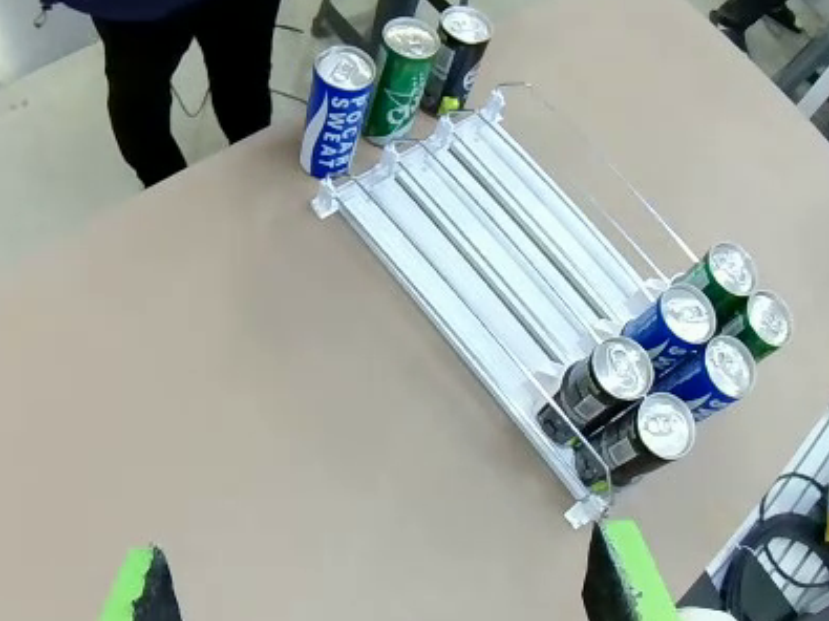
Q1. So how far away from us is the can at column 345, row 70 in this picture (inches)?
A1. 24.1

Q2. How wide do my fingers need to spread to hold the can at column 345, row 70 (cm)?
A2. 5.1

